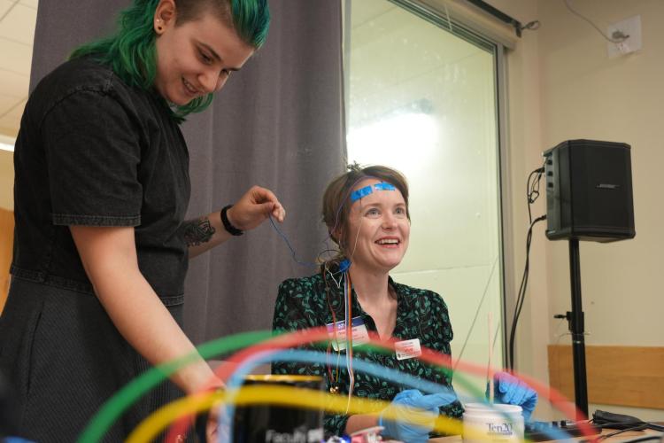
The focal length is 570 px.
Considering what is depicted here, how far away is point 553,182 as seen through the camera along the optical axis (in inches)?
99.3

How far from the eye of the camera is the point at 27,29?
170 cm

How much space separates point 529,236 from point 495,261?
52 centimetres

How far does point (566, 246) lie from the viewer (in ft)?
10.5

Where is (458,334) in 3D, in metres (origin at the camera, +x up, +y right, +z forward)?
(-0.58, 0.65, 2.94)

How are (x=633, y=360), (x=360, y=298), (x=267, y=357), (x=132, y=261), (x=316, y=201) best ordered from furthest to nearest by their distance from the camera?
(x=633, y=360)
(x=316, y=201)
(x=360, y=298)
(x=267, y=357)
(x=132, y=261)

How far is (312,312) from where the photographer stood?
170 cm

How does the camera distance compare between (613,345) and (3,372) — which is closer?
(3,372)

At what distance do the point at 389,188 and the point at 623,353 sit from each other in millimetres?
1733

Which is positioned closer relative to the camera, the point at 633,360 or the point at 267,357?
the point at 267,357

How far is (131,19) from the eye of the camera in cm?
112

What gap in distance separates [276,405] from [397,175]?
1.55m

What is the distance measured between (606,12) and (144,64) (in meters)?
2.94

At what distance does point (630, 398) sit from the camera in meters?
2.76

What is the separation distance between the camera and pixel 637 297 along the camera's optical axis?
9.37 feet

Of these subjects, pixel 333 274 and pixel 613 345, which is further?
pixel 613 345

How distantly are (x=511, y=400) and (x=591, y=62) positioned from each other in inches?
96.7

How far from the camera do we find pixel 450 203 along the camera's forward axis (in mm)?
3059

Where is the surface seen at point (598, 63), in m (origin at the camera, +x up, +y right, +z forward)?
(0.87, 1.46, 3.14)

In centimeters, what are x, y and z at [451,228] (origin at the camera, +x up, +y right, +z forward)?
(-4, 64, 304)

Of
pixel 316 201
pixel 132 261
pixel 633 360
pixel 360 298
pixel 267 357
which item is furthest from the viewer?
pixel 633 360

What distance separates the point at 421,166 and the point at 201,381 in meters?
2.31

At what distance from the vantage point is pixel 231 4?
3.54 feet
